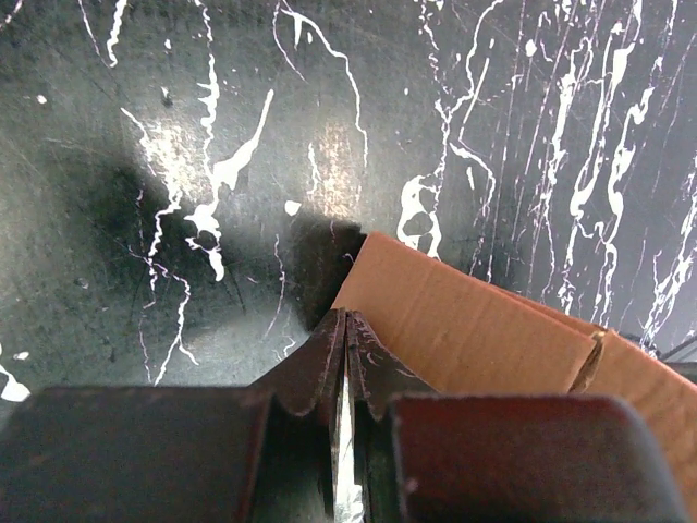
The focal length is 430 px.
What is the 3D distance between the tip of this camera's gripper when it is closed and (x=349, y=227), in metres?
0.04

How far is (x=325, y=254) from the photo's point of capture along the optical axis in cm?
16.6

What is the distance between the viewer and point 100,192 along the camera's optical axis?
11.8 cm

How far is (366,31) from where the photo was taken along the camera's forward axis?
0.483 feet

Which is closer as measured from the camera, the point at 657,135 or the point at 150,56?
the point at 150,56

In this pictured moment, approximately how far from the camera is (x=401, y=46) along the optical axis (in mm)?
156

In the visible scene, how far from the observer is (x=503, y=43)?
0.601ft

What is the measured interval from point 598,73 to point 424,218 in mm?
136

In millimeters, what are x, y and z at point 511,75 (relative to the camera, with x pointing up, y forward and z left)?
(86, 191, -73)

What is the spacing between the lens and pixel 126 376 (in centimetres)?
13.7

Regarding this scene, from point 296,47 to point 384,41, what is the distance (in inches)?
1.40

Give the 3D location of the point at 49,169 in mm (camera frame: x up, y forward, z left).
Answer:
(25, 110, 79)

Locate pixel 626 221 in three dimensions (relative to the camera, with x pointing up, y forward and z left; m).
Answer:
(0.031, 0.294, -0.194)

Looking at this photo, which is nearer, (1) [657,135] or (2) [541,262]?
(2) [541,262]

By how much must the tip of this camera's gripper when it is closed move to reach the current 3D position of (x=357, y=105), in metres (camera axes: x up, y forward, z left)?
(0.078, 0.005, -0.005)

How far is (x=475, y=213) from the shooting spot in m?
0.21

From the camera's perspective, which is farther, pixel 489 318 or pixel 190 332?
pixel 190 332

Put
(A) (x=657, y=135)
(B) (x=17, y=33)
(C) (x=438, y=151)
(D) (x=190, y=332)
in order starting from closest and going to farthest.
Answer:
(B) (x=17, y=33) → (D) (x=190, y=332) → (C) (x=438, y=151) → (A) (x=657, y=135)

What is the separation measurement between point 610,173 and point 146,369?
0.28 m

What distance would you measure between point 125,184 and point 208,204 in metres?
0.02

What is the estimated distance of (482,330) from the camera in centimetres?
11.6

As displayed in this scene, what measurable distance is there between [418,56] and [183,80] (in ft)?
0.29

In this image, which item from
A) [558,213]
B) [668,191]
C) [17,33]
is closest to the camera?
[17,33]

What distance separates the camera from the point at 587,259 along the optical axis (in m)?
0.28

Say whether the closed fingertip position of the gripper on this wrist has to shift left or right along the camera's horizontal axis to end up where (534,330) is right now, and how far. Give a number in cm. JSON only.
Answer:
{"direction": "right", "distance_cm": 4.8}

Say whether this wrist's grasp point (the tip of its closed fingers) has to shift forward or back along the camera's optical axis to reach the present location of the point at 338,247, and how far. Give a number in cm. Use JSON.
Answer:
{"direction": "forward", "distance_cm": 1.9}
